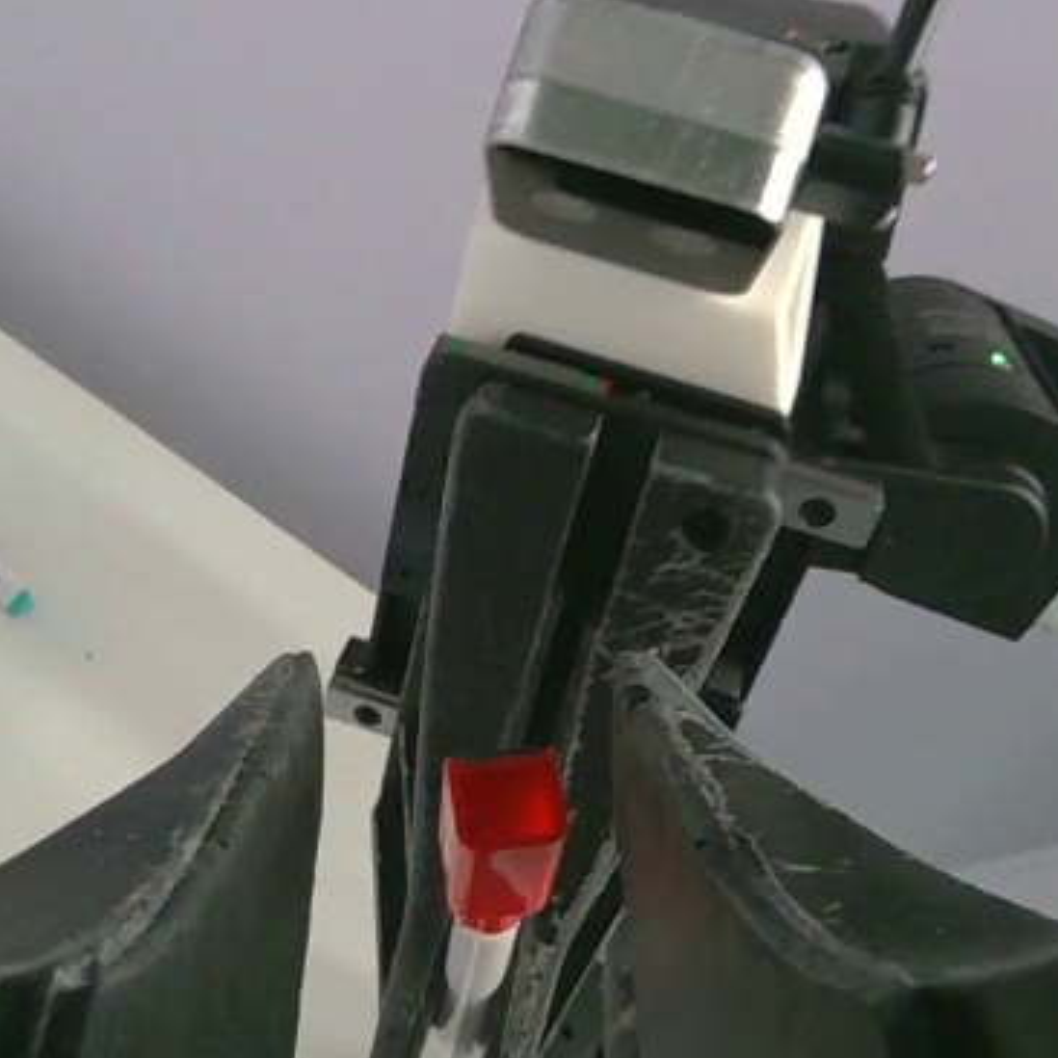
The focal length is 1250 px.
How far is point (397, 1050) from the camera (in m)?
0.191
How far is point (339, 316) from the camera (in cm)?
71.7
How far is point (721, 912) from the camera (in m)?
0.079
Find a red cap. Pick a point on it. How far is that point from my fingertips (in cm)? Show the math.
Where the fingertips would meet: at (467, 678), depth: about 14.9 cm
Red cap: at (504, 793), depth: about 14.4 cm
Forward = object depth - fingertip depth = 14.4 - 14.9 = -0.5 cm
Right of the fingertips: about 0.4 cm
Down from the fingertips: about 1.3 cm
Straight-line distance = sqrt(forward^2 + right^2 + down^2) = sqrt((-0.5)^2 + 0.4^2 + 1.3^2) = 1.4 cm
